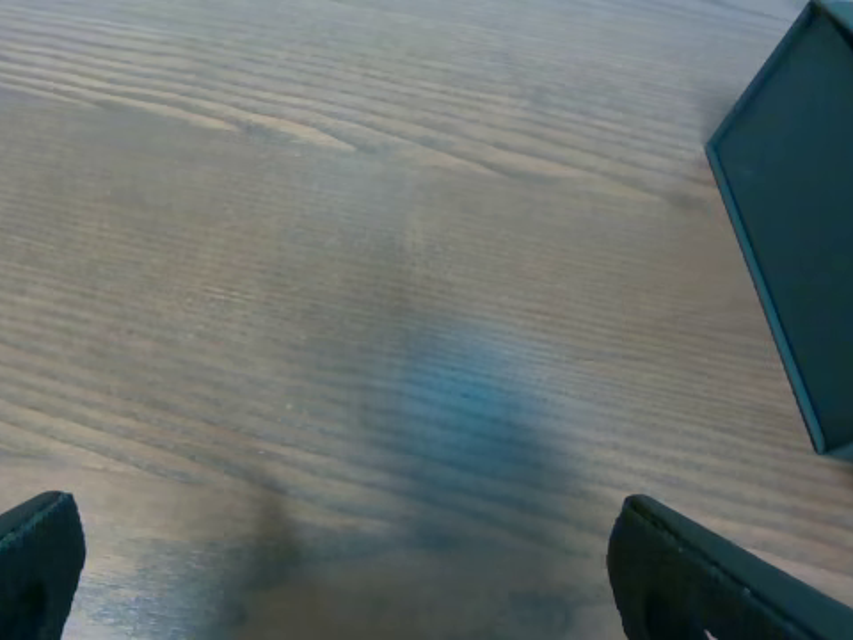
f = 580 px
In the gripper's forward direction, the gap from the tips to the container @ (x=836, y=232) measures 14.7 cm.
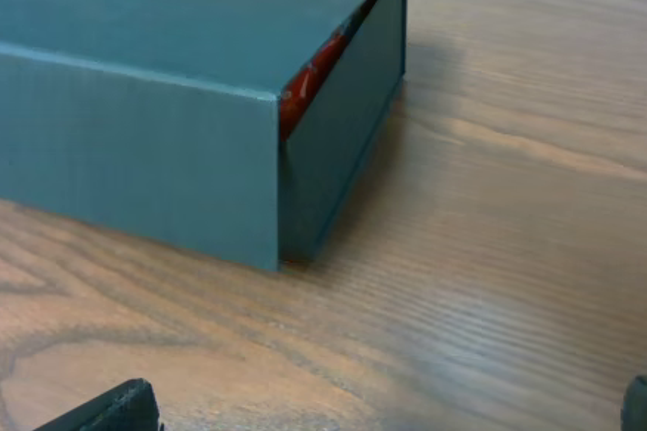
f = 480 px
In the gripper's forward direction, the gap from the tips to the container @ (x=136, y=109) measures 12.4 cm.
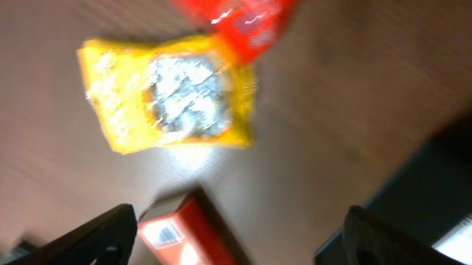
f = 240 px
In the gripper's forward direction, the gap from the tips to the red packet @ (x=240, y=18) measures 13.4 cm.
